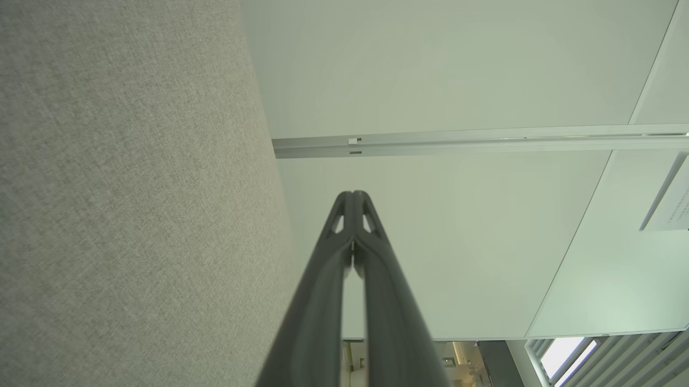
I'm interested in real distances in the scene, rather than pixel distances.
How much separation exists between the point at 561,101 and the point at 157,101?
0.803m

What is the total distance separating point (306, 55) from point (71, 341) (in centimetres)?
62.0

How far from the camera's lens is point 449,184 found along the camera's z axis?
29.99 inches

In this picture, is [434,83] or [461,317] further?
[461,317]

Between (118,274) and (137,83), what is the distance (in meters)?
0.115

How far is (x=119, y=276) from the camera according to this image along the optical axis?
0.145 m

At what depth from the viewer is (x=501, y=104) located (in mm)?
635

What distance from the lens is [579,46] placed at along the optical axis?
56.5 centimetres

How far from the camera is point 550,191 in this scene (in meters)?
0.760

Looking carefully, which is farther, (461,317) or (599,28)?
(461,317)

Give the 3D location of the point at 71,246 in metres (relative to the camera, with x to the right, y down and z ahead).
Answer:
(-0.132, 0.029, 0.120)

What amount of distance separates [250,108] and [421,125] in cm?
46.9

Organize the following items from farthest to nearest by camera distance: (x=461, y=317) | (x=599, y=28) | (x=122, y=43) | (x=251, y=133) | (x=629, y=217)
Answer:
(x=461, y=317)
(x=629, y=217)
(x=599, y=28)
(x=251, y=133)
(x=122, y=43)

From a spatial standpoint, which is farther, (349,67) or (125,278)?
(349,67)

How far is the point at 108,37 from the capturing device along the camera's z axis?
0.454 feet

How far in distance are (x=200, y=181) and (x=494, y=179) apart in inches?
29.72

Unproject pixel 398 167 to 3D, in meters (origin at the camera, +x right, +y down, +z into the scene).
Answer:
(0.149, -0.056, 0.744)

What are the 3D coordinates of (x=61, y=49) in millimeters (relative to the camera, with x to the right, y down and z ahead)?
(-134, -65, 114)

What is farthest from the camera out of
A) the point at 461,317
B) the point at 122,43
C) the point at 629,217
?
the point at 461,317

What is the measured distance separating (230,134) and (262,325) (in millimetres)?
238

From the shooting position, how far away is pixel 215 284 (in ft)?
0.764

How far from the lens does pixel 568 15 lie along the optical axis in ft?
1.775

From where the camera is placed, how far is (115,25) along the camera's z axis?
0.143 metres
